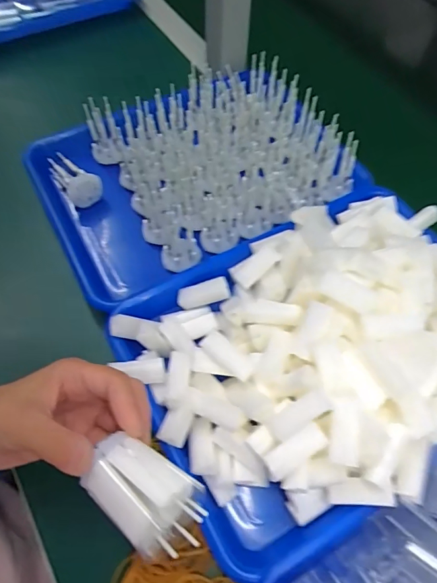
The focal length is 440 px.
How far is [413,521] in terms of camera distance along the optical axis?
32.0 centimetres

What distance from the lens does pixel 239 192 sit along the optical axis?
484mm

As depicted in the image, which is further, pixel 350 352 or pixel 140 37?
pixel 140 37

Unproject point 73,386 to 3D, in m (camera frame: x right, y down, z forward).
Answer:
(-0.097, 0.064, 0.297)

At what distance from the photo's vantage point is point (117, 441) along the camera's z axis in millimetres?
260

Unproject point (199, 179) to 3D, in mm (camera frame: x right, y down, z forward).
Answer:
(-21, -125, 495)

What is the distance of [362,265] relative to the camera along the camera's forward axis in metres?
0.357

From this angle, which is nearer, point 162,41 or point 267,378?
point 267,378

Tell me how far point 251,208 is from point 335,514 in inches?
12.04

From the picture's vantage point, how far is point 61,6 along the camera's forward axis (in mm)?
720

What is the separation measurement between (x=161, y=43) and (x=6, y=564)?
674 millimetres

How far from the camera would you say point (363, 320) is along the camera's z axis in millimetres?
344

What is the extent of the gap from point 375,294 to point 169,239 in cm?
21.0

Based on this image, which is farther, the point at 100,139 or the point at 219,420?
the point at 100,139

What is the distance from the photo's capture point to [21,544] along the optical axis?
0.393m

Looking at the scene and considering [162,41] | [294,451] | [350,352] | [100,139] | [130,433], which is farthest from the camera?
[162,41]

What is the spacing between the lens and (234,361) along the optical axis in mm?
350

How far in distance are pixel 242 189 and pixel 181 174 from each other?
6.8 cm

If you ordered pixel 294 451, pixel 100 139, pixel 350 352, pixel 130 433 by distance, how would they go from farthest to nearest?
pixel 100 139 > pixel 350 352 > pixel 294 451 > pixel 130 433

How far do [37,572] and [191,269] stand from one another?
1.002 ft

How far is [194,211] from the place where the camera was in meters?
0.472

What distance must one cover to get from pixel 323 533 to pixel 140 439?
0.518 feet

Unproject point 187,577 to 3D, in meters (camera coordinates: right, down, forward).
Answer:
(-0.022, 0.202, 0.312)
